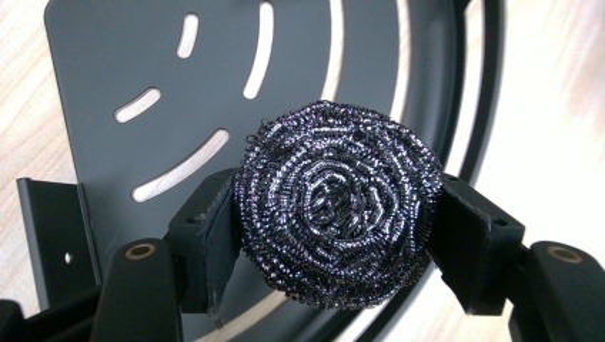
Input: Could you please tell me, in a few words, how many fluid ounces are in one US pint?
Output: 16 US fluid ounces
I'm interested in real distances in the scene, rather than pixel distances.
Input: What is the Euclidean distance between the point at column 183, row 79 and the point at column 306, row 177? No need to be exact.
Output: 12 cm
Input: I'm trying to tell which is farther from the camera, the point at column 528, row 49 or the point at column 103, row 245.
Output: the point at column 528, row 49
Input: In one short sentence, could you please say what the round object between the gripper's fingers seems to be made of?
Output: It seems to be made of coiled, shiny metal strands.
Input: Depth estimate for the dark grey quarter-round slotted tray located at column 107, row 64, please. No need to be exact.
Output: 16 cm
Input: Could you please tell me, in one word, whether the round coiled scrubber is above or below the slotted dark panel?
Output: Above
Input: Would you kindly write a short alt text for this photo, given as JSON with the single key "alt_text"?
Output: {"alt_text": "A black gripper holding a shiny, round, coiled scouring pad over a dark slotted rack on a pale wood-grain surface."}
